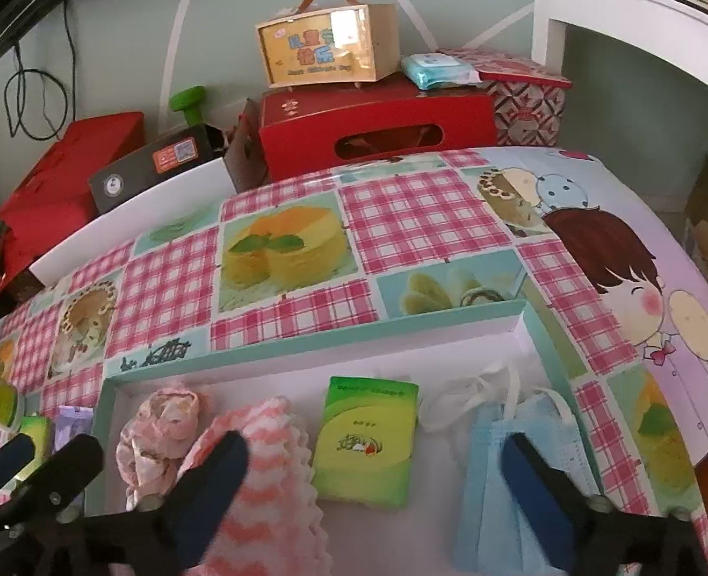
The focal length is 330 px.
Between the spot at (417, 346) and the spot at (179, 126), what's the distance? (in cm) Somewhere around 66.5 centimetres.
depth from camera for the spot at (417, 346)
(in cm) About 18.8 centimetres.
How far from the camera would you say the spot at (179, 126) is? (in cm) Around 55.9 centimetres.
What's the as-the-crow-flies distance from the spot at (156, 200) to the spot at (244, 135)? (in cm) Around 16.3 centimetres.
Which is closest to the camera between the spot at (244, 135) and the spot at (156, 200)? The spot at (156, 200) is closer.
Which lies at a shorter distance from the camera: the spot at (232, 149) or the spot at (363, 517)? The spot at (363, 517), I think.
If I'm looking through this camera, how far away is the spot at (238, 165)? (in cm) Depth: 40.3 centimetres.
